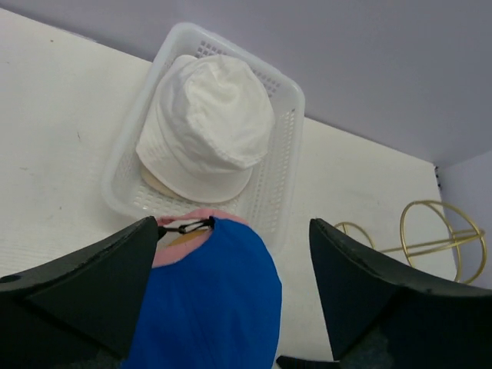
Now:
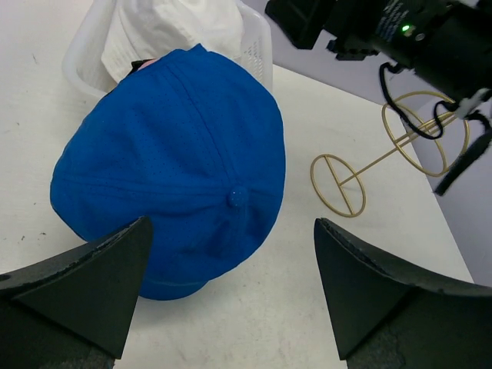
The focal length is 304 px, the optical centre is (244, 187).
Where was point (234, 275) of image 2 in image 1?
hidden
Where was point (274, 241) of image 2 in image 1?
hidden
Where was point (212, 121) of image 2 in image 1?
[213, 336]
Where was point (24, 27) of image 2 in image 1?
[72, 103]
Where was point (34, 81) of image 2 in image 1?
[77, 161]
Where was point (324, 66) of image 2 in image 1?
[358, 122]
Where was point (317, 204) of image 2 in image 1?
hidden
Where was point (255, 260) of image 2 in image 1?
hidden
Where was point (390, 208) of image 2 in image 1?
hidden
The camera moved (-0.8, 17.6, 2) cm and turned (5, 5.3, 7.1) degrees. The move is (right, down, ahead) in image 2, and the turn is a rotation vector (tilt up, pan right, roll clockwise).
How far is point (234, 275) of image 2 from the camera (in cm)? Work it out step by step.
Match in image 1: hidden, so can't triangulate
Depth by eye ≈ 41.6 cm
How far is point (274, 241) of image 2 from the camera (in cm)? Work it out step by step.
Match in image 1: hidden, so can't triangulate
Depth by eye ≈ 47.3 cm
